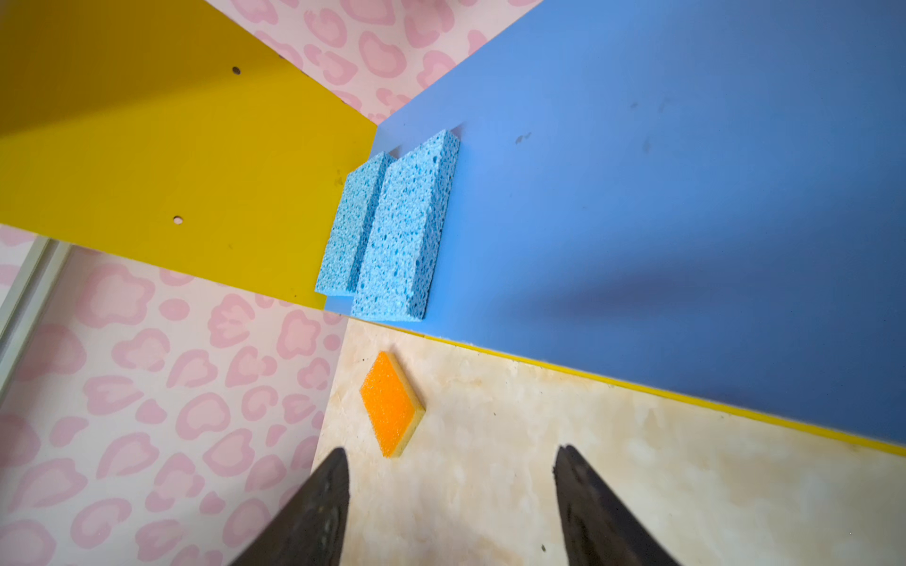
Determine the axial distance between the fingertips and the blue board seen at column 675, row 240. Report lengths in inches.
Estimated 1.4 inches.
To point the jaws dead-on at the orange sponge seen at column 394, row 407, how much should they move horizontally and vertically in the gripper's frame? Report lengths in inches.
Shift 2.6 inches to the left and 8.6 inches down.
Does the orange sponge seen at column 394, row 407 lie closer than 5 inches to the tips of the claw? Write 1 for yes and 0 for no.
0
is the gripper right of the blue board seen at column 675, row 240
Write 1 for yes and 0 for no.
0
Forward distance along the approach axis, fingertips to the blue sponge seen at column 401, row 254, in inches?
Roughly 5.3 inches ahead of the tips.
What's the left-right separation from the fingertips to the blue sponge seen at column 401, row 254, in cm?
3.0 centimeters to the left, approximately.
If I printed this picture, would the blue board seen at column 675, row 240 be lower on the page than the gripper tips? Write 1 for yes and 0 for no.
0.
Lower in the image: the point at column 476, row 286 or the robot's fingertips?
In the image, the robot's fingertips appear lower than the point at column 476, row 286.
